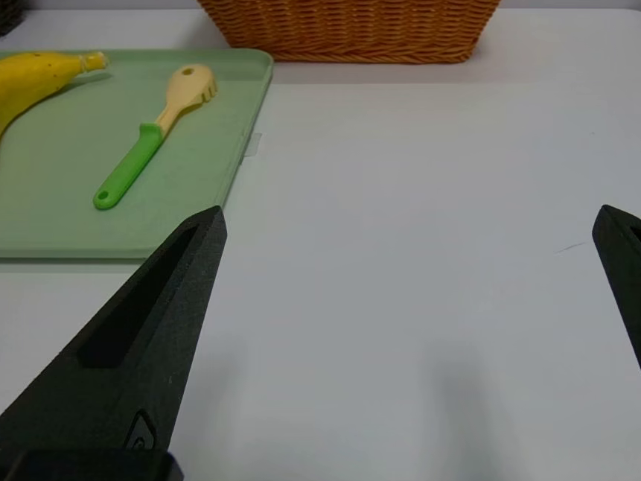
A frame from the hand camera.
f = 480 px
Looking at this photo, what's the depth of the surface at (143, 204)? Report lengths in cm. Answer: 30.6
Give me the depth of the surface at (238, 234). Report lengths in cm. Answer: 28.3
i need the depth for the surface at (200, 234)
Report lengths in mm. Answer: 108
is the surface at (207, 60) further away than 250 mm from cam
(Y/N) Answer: Y
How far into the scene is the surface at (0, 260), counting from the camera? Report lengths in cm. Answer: 28.1
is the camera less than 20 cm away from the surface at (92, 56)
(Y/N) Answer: N
